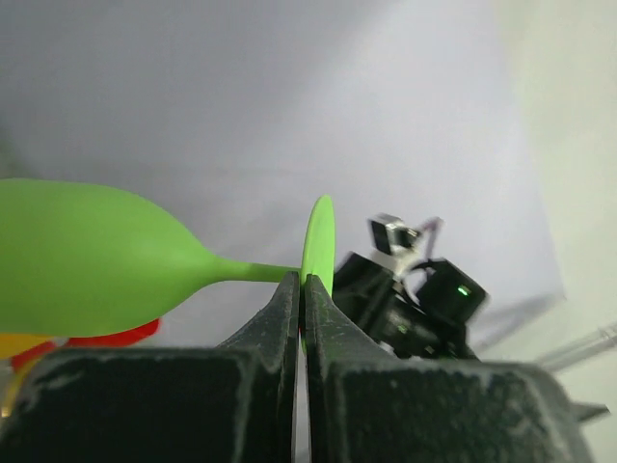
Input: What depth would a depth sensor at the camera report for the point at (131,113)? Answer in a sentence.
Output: That's 67.4 cm.
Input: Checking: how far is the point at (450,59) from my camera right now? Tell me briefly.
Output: About 68.1 cm.
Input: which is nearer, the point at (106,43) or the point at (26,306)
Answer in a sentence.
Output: The point at (26,306) is closer.
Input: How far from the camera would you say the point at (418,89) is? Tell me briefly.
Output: Estimated at 69.1 cm.
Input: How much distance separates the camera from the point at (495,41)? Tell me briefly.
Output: Approximately 68.3 cm.
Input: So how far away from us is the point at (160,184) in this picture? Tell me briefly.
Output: Depth: 71.0 cm.
